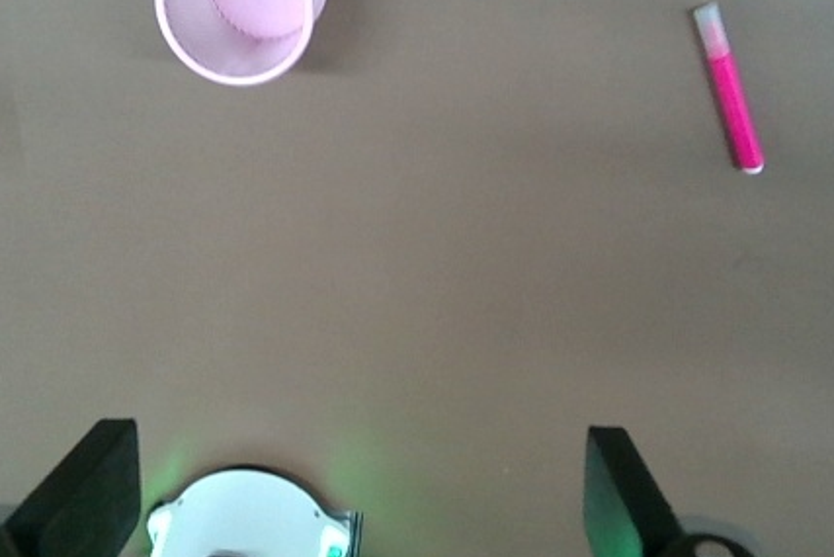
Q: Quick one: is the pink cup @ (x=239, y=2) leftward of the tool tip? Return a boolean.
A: True
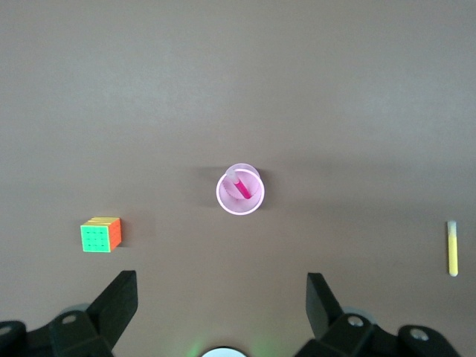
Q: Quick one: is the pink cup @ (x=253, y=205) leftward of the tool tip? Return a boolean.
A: False
